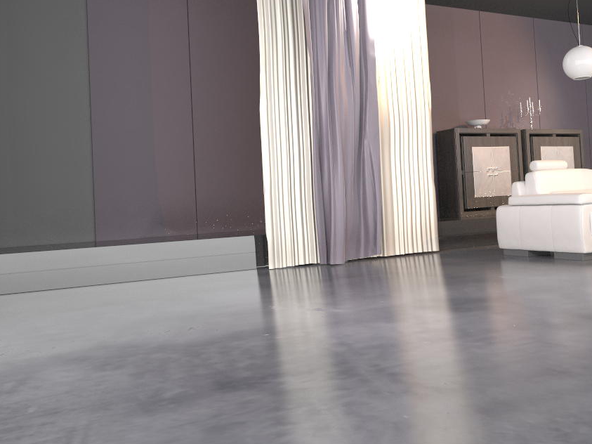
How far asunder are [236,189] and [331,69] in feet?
5.65

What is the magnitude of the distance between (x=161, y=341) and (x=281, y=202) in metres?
2.91

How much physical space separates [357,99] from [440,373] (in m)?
4.03

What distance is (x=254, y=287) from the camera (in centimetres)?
435

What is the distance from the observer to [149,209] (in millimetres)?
6171

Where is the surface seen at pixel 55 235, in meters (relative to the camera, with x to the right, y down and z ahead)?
(-2.22, 0.12, 5.82)

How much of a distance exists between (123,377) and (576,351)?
62.2 inches

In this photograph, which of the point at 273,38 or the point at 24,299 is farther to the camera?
the point at 273,38

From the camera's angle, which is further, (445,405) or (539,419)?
(445,405)

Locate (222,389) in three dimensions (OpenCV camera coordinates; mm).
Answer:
(-228, 521, 1984)

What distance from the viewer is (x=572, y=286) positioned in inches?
144

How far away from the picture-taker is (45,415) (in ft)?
5.99

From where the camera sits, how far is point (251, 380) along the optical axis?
207 centimetres

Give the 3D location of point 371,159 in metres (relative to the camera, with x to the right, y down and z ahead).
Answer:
(0.70, -0.59, 5.79)

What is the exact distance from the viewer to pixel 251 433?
160 centimetres

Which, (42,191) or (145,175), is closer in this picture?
(42,191)

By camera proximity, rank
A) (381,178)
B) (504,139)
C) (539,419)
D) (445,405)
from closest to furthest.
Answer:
(539,419), (445,405), (381,178), (504,139)

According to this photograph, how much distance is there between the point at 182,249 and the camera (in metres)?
5.30

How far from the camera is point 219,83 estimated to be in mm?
6481

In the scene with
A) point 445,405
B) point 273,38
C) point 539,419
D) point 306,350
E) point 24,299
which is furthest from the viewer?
point 273,38

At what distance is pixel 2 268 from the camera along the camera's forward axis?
185 inches

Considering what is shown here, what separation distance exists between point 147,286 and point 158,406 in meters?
2.93

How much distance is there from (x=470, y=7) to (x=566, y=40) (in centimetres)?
189
